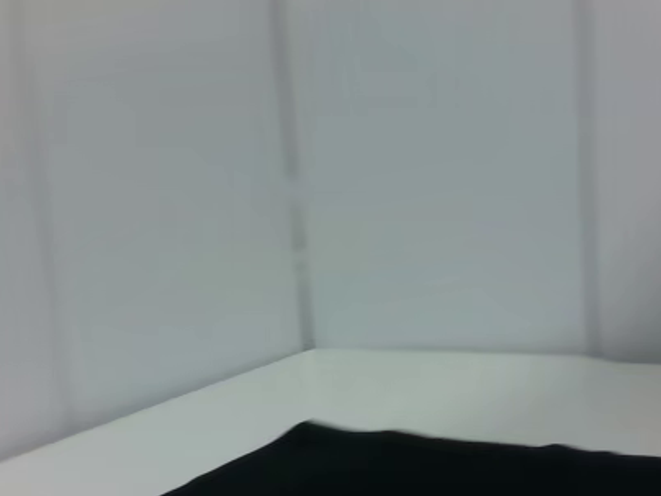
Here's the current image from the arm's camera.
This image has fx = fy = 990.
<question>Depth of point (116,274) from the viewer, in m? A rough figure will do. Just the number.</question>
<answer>1.10</answer>
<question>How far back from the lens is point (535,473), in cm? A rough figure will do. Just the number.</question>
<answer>73</answer>
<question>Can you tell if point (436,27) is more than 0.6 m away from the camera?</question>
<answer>yes</answer>
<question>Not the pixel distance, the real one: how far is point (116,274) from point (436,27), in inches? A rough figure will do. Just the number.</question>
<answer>18</answer>
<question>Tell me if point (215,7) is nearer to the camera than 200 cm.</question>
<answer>yes</answer>
